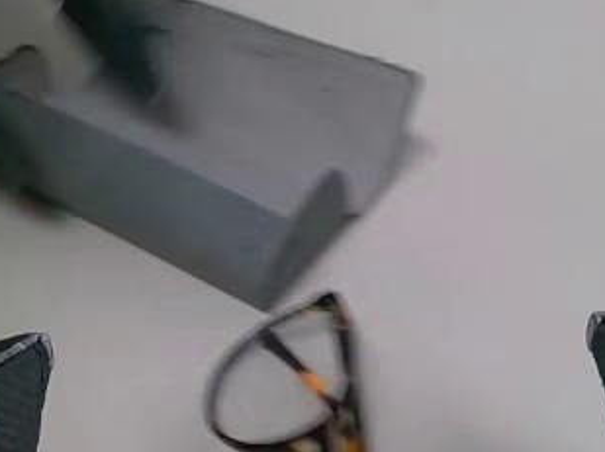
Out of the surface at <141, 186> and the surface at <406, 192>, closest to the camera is the surface at <141, 186>.
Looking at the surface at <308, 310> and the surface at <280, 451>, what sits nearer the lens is the surface at <280, 451>.
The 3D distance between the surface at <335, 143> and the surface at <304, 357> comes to 12 cm.
